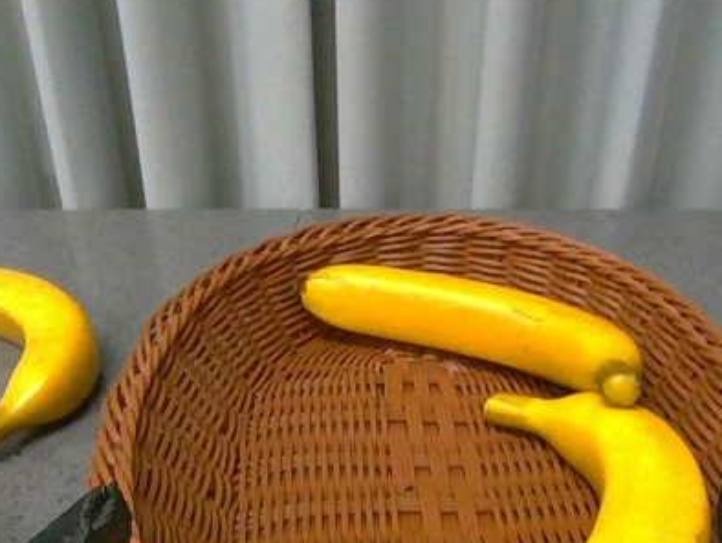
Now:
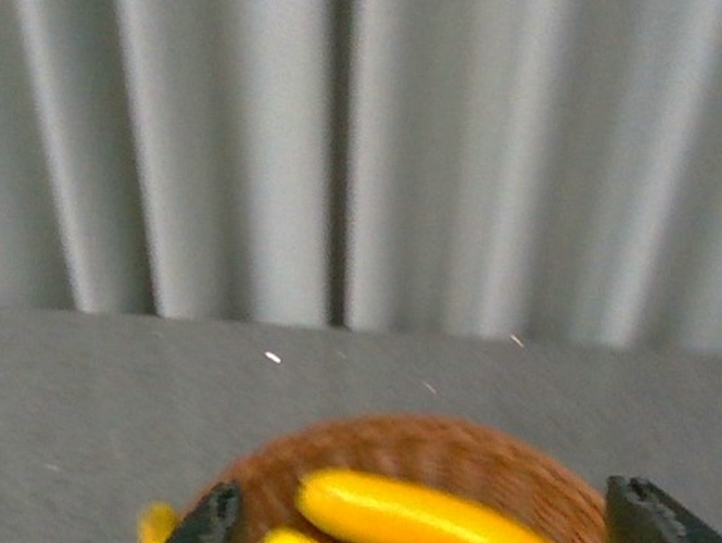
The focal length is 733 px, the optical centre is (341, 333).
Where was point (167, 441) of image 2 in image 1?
[160, 291]
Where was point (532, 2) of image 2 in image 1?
out of view
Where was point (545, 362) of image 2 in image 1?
[542, 222]
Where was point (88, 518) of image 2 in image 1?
hidden
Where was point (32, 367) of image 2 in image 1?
[14, 249]
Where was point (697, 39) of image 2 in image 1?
out of view
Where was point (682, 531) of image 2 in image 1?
on the gripper
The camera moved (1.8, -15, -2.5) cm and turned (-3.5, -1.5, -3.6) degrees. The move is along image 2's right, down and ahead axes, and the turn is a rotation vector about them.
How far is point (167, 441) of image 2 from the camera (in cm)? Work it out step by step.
Match in image 1: (160, 291)
Lens distortion: small
Without the rotation = (160, 291) rotated by (3.5, 1.5, 3.6) degrees = (184, 236)
Parallax in y = 236 - 441 = -205 px
Pixels from centre = 236 - 333 = -97 px
Depth = (focal length × move down - pixels from centre × move ahead) / parallax = (733 × (-15) - (-97) × (-2.5)) / (-205) = (-10995 - 242.5) / (-205) = -11237.5 / (-205) = 54.8 cm
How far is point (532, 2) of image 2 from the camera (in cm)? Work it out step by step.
Match in image 1: out of view, so can't triangulate
Estimated depth ≈ 50.6 cm
